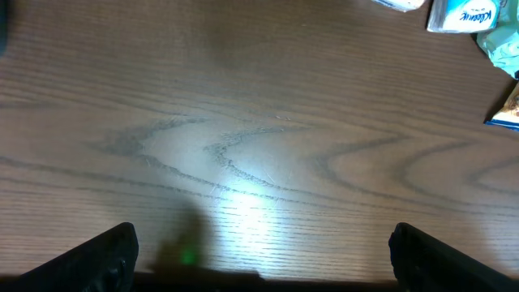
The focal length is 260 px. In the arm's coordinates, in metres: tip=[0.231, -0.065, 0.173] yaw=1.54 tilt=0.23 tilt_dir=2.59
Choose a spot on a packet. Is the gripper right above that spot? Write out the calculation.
Packet: at (458, 16)
Where the gripper would land: (239, 133)
Gap right in the picture ≈ 0.194 m
Gap up in the picture ≈ 0.110 m
Picture right, in the arm's axes = (cos(yaw), sin(yaw)) = (cos(1.54), sin(1.54)) = (0.031, 1.000)
Picture up, in the arm's axes = (-sin(yaw), cos(yaw)) = (-1.000, 0.031)
Move = gap right × picture right + gap up × picture up = 0.194 × (0.031, 1.000) + 0.110 × (-1.000, 0.031) = (-0.104, 0.197) m
Goal = tip + move = (0.231, -0.065) + (-0.104, 0.197) = (0.127, 0.132) m
Distance to move = √((-0.104)² + 0.197²) = 0.223 m
Lined up (within 0.02 m)? 0.223 ≥ 0.02, so no
